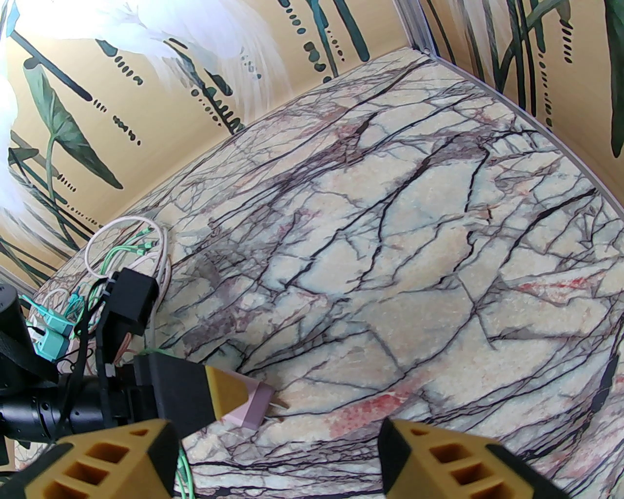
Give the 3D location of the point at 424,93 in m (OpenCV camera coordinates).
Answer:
(0.198, -0.220, 0.378)

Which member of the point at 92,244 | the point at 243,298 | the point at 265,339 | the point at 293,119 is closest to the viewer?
the point at 265,339

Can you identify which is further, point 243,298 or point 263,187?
point 263,187

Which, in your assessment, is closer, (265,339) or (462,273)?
(462,273)

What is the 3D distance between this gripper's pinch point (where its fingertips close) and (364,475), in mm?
165

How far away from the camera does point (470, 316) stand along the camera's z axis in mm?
218

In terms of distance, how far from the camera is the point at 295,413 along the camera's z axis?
24.7 cm

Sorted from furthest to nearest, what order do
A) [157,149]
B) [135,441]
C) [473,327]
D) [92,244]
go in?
1. [92,244]
2. [157,149]
3. [473,327]
4. [135,441]

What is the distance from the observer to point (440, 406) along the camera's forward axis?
195 mm

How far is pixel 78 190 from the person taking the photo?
59.3 cm

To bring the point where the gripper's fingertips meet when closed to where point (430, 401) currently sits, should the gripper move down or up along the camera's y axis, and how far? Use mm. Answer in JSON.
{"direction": "down", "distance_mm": 60}

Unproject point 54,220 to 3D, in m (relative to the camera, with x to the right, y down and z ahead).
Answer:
(-0.534, -0.077, 0.629)

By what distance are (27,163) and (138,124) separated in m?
0.280

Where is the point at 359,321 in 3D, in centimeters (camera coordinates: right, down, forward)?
(6.6, 5.8, 26.5)

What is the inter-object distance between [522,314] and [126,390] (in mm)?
285

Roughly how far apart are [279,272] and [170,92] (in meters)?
0.397

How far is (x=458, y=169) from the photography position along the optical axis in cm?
29.2

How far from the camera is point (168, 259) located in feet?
1.460

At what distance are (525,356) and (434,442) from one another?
0.594 feet

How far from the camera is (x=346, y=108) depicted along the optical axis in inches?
17.24

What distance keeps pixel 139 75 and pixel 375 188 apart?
43.9 cm

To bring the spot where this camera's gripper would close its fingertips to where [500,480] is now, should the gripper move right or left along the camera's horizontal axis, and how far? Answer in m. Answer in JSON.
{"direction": "right", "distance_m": 0.046}

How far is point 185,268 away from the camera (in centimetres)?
41.8

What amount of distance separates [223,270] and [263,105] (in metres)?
0.345

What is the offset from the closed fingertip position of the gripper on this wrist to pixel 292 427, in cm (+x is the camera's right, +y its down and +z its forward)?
(0.7, 9.5, 15.2)

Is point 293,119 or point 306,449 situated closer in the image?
point 306,449

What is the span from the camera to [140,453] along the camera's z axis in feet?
0.207
